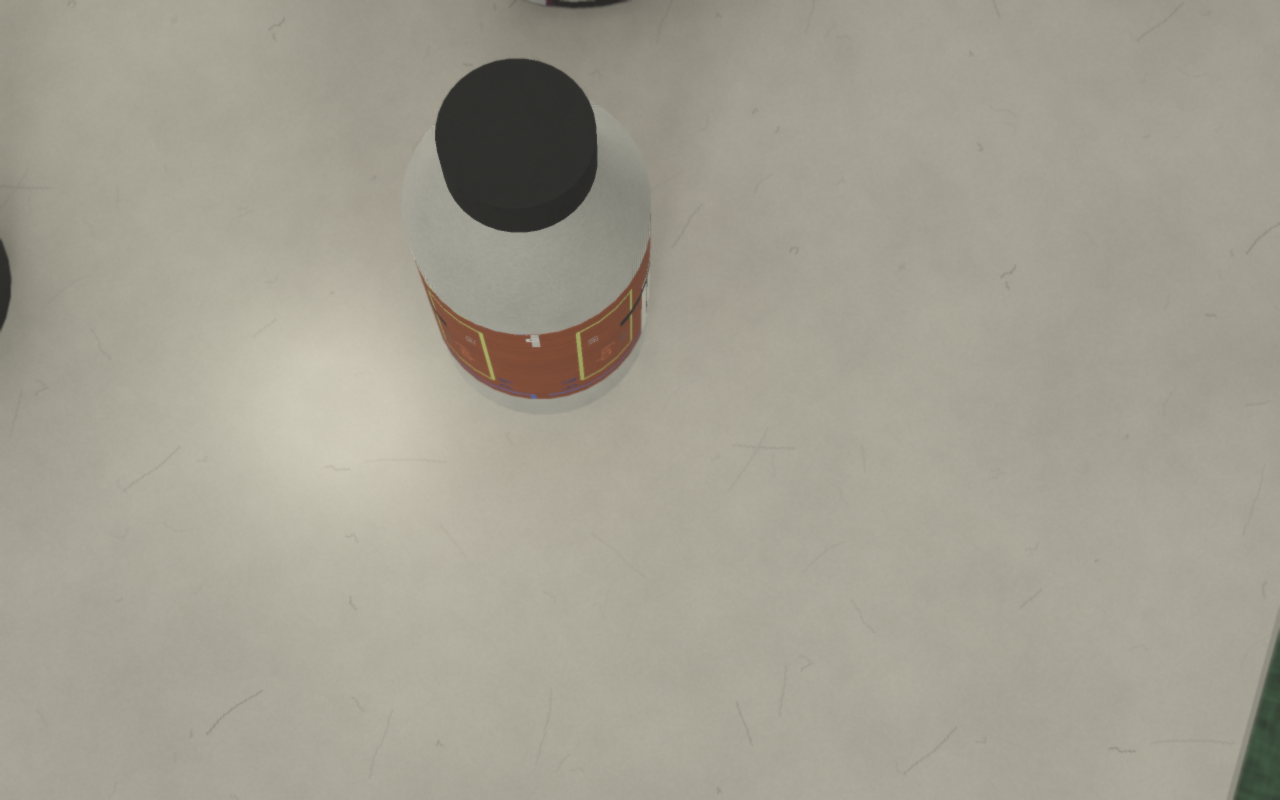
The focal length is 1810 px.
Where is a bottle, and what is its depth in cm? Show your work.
Position in the image: (531, 237)
Endpoints: (407, 236), (650, 236)
Span in pixels = 650 - 407 = 243 px
Real span ≈ 4.9 cm
Distance = focal length * real span / span in pixels = 1810 * 4.9 / 243 = 36.5 cm
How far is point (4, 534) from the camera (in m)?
0.432
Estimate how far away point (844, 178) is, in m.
0.455
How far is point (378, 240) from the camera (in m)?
0.451
